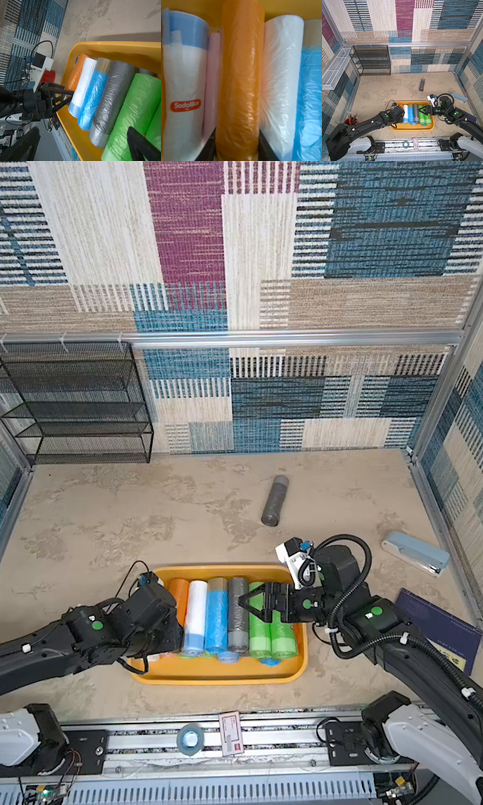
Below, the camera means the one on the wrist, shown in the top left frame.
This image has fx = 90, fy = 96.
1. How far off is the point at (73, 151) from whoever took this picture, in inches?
12.5
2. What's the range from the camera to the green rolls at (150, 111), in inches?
4.6
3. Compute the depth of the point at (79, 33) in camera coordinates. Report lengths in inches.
17.4
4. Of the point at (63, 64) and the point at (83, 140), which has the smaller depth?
point at (83, 140)
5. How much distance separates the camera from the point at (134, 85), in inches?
5.3
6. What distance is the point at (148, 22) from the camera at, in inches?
8.1
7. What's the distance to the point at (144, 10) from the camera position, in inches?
8.6
